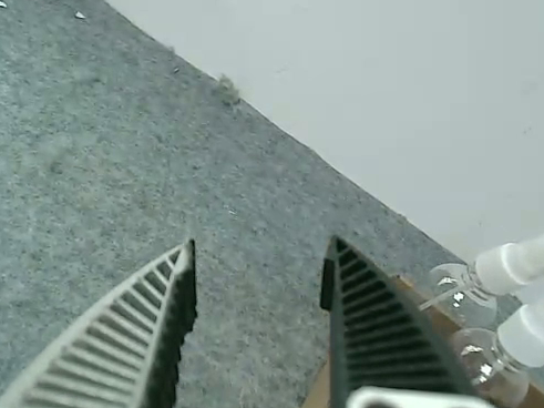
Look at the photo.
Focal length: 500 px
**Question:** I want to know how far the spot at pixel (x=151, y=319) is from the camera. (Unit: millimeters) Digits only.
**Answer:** 98

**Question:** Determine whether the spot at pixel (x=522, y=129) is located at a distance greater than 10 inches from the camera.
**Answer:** Yep.

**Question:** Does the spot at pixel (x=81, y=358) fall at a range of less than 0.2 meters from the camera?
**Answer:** Yep.

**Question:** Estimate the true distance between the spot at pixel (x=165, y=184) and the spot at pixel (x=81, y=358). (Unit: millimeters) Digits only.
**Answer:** 331

